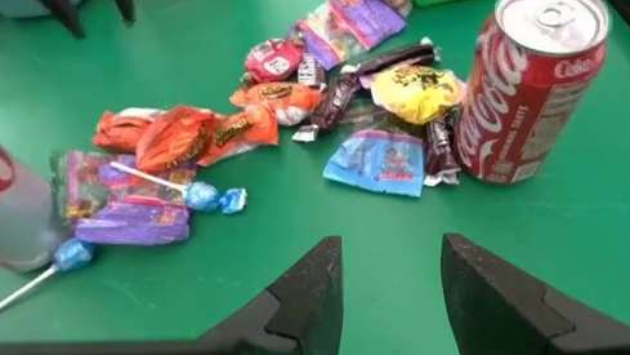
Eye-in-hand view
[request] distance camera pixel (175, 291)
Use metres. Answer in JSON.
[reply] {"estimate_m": 0.286}
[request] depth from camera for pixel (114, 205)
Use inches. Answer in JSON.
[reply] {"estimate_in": 11.7}
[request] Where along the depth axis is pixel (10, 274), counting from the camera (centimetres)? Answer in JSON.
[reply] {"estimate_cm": 31.3}
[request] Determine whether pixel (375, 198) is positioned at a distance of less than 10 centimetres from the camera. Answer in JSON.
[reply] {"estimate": false}
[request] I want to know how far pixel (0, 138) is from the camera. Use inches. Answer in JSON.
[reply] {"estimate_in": 15.1}
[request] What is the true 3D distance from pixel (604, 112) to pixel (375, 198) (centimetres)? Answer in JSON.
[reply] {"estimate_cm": 19.3}
